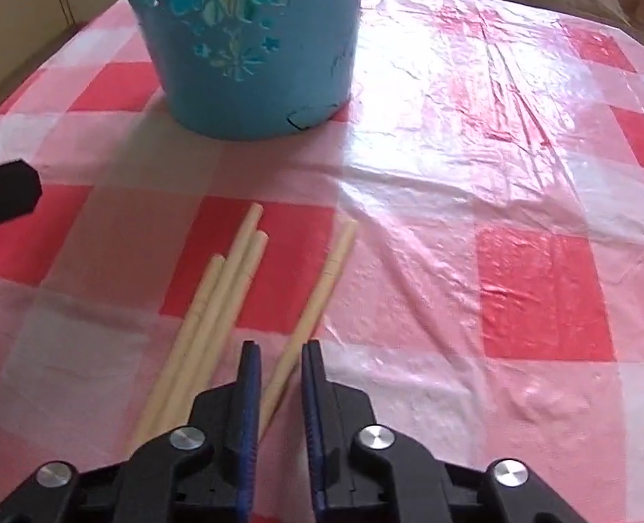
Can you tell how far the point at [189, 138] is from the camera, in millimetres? 199 mm
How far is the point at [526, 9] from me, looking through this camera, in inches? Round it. 12 in
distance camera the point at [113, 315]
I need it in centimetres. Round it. 14 cm
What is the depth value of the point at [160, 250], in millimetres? 160 mm
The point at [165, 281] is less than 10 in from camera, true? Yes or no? yes
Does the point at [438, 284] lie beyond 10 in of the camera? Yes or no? no
